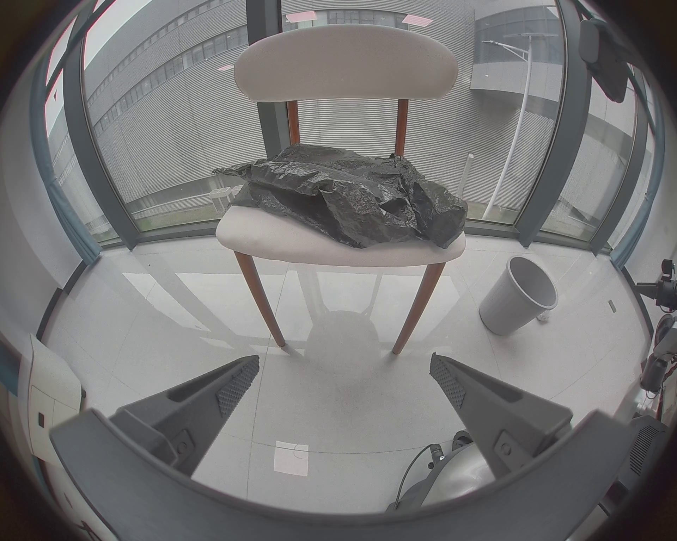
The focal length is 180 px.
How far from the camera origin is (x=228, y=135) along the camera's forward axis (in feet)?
2.119

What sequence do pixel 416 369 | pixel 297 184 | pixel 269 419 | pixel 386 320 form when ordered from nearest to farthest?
1. pixel 297 184
2. pixel 269 419
3. pixel 416 369
4. pixel 386 320

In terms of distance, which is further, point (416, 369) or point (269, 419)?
point (416, 369)

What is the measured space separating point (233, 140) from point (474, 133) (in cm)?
110.9

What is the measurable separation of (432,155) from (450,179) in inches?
6.55

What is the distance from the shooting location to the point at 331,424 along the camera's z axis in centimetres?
38.7

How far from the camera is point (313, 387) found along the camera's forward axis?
1.489ft

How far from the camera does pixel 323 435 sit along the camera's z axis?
1.209 feet

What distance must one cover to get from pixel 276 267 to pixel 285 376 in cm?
44.4

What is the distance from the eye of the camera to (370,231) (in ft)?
0.668

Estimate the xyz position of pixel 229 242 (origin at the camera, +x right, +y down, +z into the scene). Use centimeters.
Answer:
(-15.5, -4.0, 23.7)

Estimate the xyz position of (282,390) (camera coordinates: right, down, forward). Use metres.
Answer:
(-0.154, 0.335, 0.447)

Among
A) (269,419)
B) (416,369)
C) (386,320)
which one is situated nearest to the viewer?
(269,419)

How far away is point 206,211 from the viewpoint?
95.6 cm

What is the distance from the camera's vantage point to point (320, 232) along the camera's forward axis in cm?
22.6

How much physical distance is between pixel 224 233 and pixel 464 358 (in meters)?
0.700

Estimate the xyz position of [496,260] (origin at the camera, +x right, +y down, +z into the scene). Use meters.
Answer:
(0.803, -0.052, 0.743)

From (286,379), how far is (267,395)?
7.2 cm

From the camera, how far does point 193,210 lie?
3.071 feet

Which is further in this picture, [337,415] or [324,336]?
[324,336]

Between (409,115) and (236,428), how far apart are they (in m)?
1.237

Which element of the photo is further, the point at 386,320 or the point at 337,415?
the point at 386,320

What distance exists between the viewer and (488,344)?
494mm
